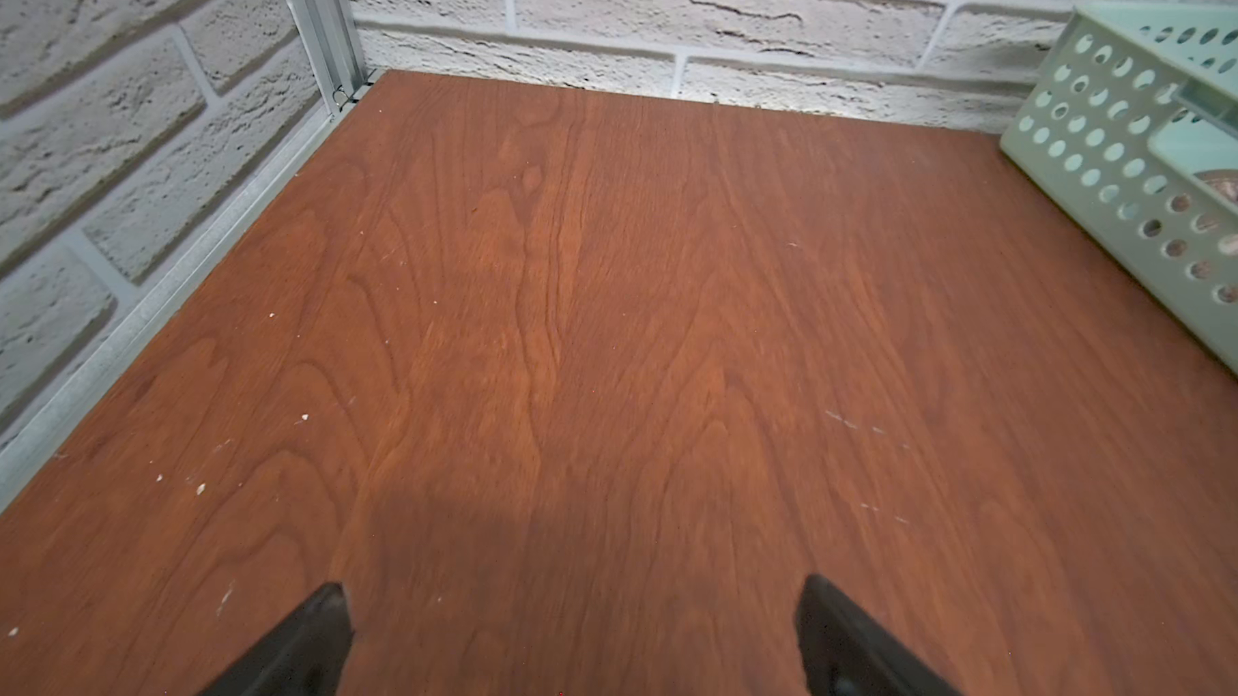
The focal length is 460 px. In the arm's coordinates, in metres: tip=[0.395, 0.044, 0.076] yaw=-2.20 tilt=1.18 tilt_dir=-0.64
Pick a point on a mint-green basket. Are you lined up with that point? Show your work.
Mint-green basket: at (1094, 160)
Spot straight below the gripper: (575, 646)
Offset right in the picture ≈ 0.306 m
Offset up in the picture ≈ 0.222 m
Picture right, in the arm's axes = (cos(yaw), sin(yaw)) = (cos(-2.20), sin(-2.20)) = (-0.589, -0.808)
Picture up, in the arm's axes = (-sin(yaw), cos(yaw)) = (0.808, -0.589)
Move = offset right × picture right + offset up × picture up = 0.306 × (-0.589, -0.808) + 0.222 × (0.808, -0.589) = (-0.001, -0.378) m
New position = tip + move = (0.395, 0.044) + (-0.001, -0.378) = (0.394, -0.334) m
Distance to move = √((-0.001)² + (-0.378)²) = 0.378 m
Lined up (within 0.02 m)? 0.378 ≥ 0.02, so no
